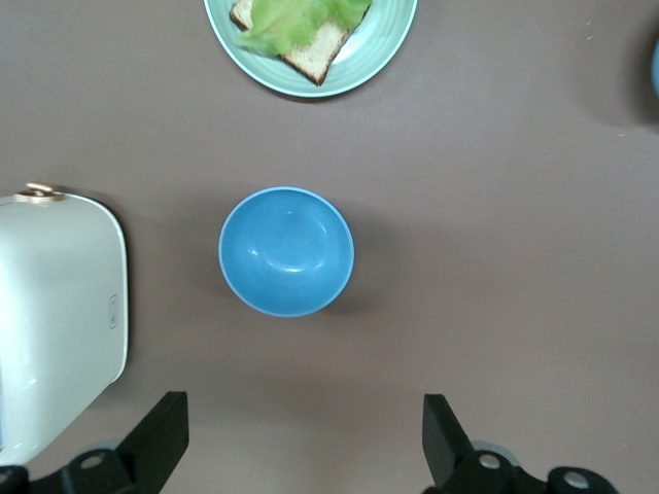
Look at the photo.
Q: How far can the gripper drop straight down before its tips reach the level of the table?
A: I'd estimate 296 mm.
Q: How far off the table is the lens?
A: The camera is at 438 mm.
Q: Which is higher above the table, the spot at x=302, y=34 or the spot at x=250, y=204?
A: It's the spot at x=250, y=204.
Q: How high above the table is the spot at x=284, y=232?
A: It's 16 mm up.
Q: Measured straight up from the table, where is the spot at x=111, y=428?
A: It's 0 mm up.
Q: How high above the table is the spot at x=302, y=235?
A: It's 16 mm up.
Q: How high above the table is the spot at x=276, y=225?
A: Its height is 19 mm.
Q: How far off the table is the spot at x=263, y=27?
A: It's 33 mm up.
